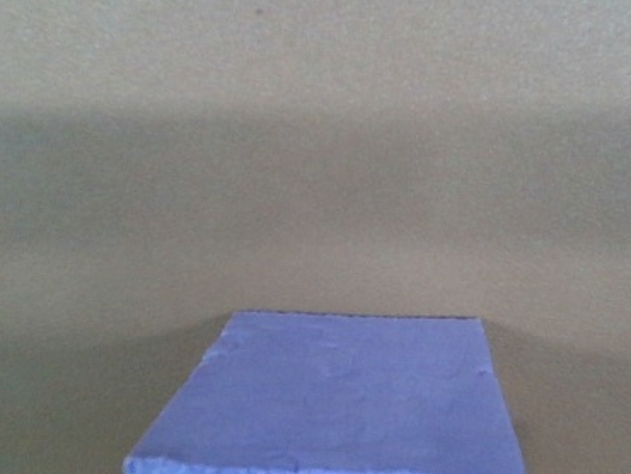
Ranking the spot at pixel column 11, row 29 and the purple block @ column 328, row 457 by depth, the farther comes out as the spot at pixel column 11, row 29.
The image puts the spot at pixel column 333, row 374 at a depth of 0.125m.
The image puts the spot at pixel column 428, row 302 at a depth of 0.157m.
